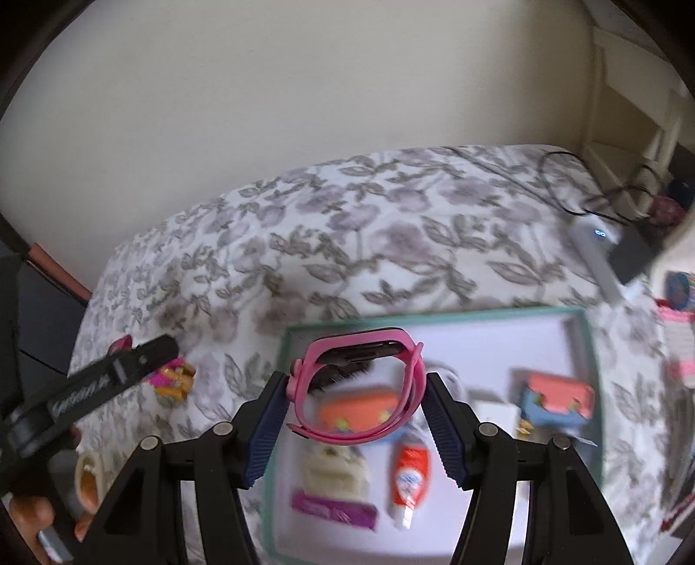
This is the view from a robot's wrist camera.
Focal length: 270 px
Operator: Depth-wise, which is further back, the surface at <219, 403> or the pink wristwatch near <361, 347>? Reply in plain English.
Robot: Of the surface at <219, 403> and the pink wristwatch near <361, 347>, the one sitting further away is the surface at <219, 403>.
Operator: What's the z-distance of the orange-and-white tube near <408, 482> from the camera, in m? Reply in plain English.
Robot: The orange-and-white tube near <408, 482> is at a depth of 0.171 meters.
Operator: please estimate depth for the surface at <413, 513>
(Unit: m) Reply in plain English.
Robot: The surface at <413, 513> has a depth from the camera of 0.172 meters.
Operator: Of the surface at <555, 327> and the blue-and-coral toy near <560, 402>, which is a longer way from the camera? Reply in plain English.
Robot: When the surface at <555, 327> and the blue-and-coral toy near <560, 402> are compared by camera distance, the farther is the surface at <555, 327>.
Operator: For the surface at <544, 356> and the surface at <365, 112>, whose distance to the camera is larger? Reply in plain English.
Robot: In terms of distance to the camera, between the surface at <544, 356> and the surface at <365, 112> the larger belongs to the surface at <365, 112>.
